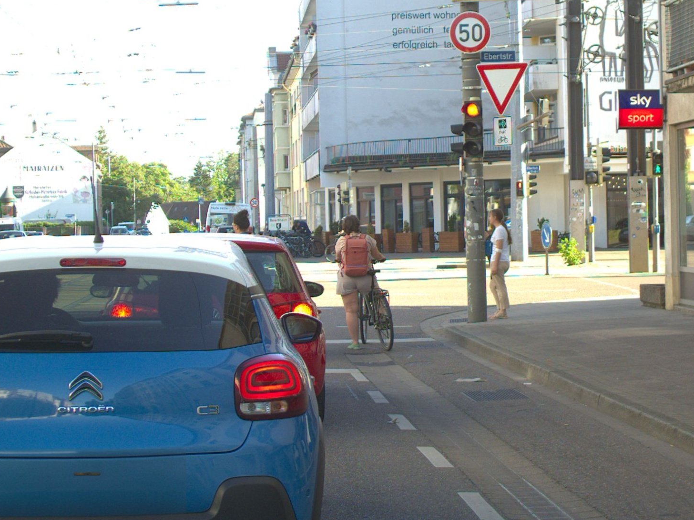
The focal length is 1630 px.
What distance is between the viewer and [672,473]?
32.7 feet

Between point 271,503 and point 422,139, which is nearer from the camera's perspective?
point 271,503

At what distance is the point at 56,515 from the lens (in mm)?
5469

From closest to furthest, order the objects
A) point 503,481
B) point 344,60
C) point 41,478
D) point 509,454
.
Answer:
point 41,478, point 503,481, point 509,454, point 344,60

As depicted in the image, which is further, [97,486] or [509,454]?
[509,454]

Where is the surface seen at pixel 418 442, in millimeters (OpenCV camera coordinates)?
(514, 1297, 11710)

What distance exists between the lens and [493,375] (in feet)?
54.6

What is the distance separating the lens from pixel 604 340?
18655 mm

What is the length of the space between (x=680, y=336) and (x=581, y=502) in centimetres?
967

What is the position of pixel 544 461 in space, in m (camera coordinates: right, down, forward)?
(1.28, 1.30, 10.60)

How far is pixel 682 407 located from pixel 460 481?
3021 mm

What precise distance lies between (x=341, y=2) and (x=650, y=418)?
6341cm

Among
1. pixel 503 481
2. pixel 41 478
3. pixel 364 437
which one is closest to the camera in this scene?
pixel 41 478

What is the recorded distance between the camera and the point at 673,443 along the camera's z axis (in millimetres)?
11206

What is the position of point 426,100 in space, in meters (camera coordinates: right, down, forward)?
(3.60, -7.19, 74.08)

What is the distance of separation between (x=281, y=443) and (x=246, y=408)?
17 centimetres

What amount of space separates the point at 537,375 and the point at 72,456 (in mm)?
11052

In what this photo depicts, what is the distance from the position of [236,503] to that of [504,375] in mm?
11206

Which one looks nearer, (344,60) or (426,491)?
(426,491)

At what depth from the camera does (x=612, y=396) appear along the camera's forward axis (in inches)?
517

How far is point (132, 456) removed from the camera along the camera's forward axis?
18.1 feet

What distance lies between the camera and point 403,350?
798 inches

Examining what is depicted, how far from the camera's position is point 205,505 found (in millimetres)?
5599
